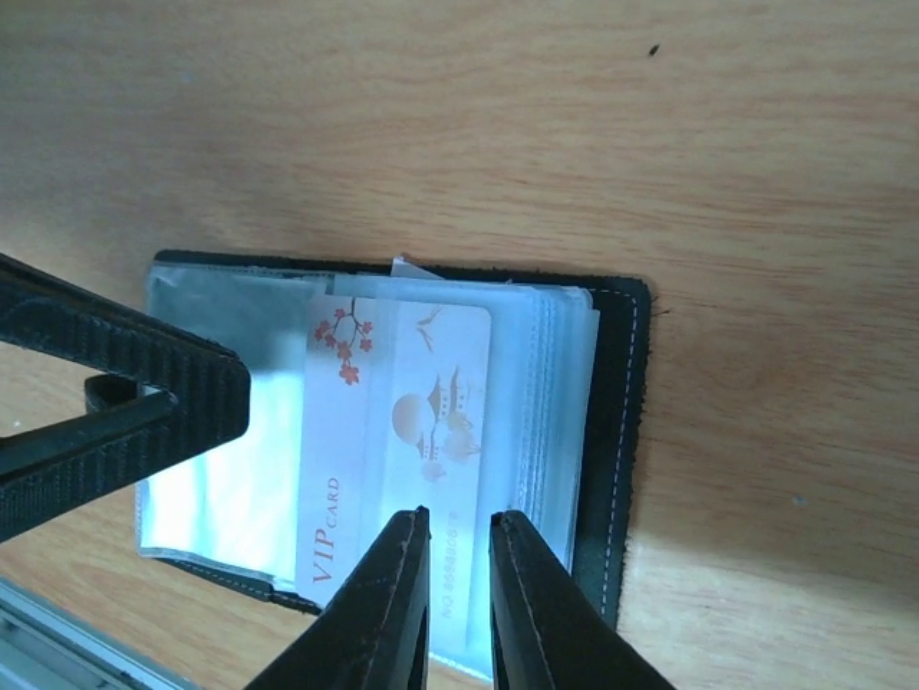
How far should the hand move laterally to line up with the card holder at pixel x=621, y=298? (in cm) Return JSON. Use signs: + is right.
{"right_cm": 3.7}

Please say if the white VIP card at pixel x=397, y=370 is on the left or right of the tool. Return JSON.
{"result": "left"}

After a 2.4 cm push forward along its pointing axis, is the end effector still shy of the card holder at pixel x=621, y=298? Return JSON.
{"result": true}

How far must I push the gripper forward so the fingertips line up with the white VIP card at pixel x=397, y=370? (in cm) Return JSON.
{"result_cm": 5.5}

